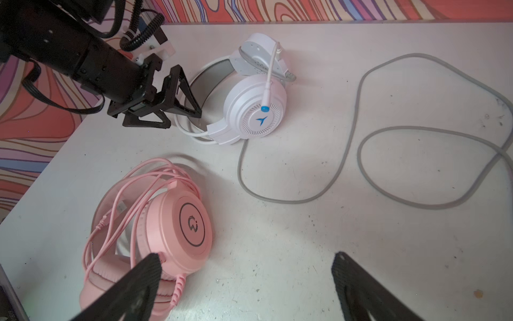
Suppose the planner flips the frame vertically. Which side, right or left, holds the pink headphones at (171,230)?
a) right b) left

b

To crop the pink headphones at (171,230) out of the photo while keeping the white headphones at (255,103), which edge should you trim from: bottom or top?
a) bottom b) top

a

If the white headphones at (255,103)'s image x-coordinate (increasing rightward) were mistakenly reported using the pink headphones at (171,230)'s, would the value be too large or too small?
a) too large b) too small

b

